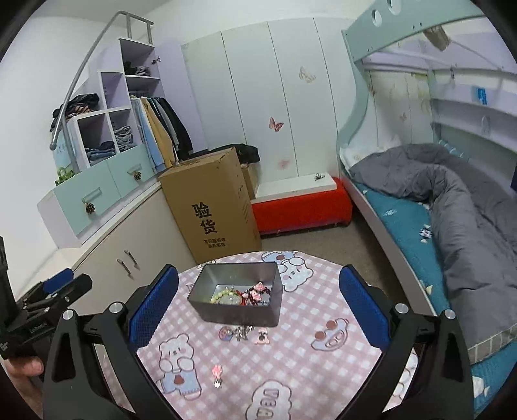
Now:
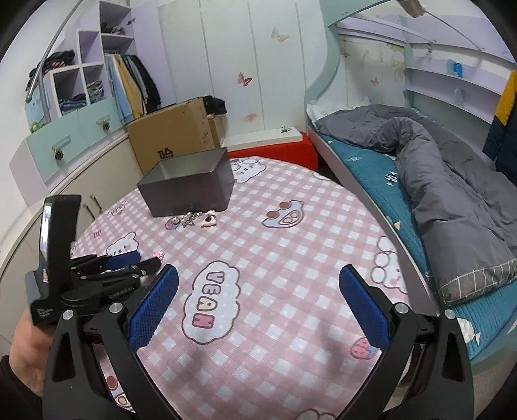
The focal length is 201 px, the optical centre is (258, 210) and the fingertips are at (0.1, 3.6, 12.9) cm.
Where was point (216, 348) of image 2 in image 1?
out of view
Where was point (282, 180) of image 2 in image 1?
[329, 292]
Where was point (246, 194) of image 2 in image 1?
[295, 308]
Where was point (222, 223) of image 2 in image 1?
[274, 341]
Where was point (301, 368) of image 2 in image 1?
out of view
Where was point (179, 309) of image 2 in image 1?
[242, 415]
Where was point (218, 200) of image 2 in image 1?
[270, 318]
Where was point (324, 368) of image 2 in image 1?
out of view
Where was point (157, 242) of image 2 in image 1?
[213, 352]
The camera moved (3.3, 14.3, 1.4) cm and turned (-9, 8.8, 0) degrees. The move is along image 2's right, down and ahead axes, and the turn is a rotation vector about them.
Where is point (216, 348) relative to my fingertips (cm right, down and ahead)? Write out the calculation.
In image 1: out of view, so can't triangulate
Estimated depth ≈ 14.3 cm
Right of the camera ≈ -3.7 cm
Down from the camera ≈ 12.2 cm
From the fingertips = (right, down, depth) − fingertips = (-3.7, 12.2, 14.3) − (0.1, 3.6, 12.9) = (-3.8, 8.6, 1.4) cm
Would the fingertips close on that exact spot? no
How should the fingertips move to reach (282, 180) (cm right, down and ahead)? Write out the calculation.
In image 1: (329, 292)
Lens distortion: too large to triangulate
Estimated depth ≈ 33.8 cm
Right of the camera ≈ 4.2 cm
Down from the camera ≈ -5.1 cm
From the fingertips = (right, down, depth) − fingertips = (4.2, -5.1, 33.8) − (0.1, 3.6, 12.9) = (4.1, -8.7, 20.9) cm
Would the fingertips close on that exact spot? no
